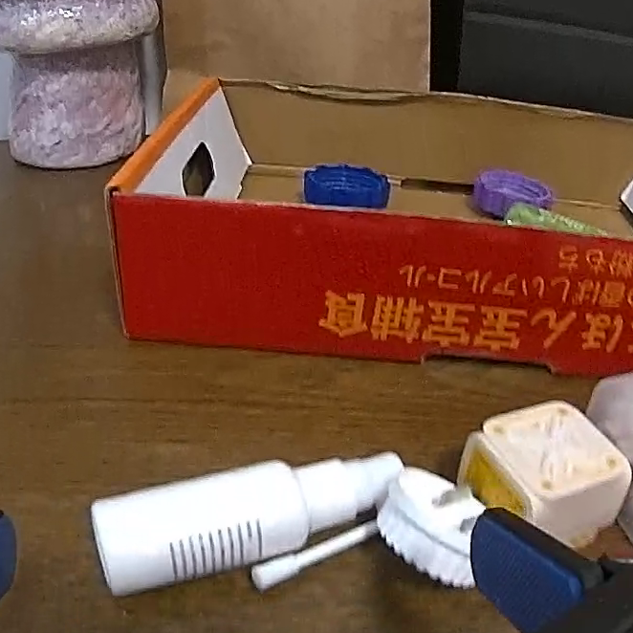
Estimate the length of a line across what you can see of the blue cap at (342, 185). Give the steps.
Actual size ≈ 5.5 cm
Endpoints: (303, 182), (390, 189)
Size in the image = sqrt((390 - 303)^2 + (189 - 182)^2) = 87 px
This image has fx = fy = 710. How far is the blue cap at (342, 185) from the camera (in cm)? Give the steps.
Distance = focal length * actual size / size in the image = 710 * 5.5 / 87 = 44.9 cm
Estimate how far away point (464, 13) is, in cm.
44.5
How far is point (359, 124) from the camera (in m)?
0.474
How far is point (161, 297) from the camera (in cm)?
30.5
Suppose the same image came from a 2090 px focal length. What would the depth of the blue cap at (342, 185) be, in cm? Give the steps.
Distance = focal length * actual size / size in the image = 2090 * 5.5 / 87 = 132.1 cm
